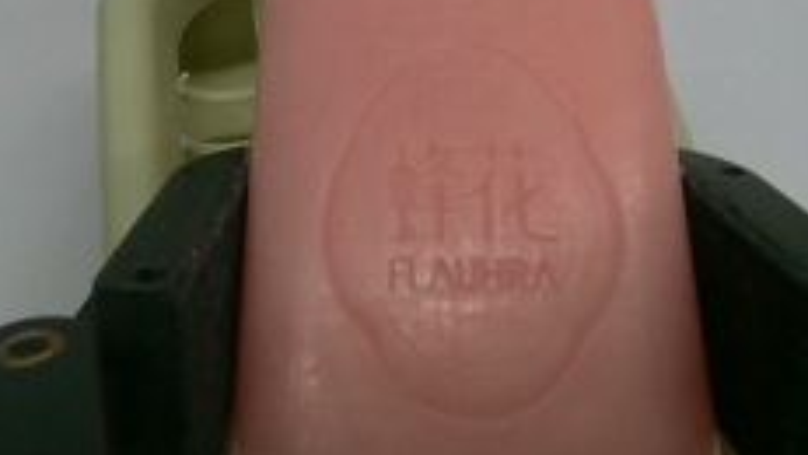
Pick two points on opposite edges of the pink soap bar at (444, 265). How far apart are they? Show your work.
True size ≈ 4.4 cm
Opposite edges: (246, 265), (687, 265)
Size in pixels = 687 - 246 = 441 px
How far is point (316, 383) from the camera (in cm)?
6.9
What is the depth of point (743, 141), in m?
0.148
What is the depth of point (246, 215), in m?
0.082
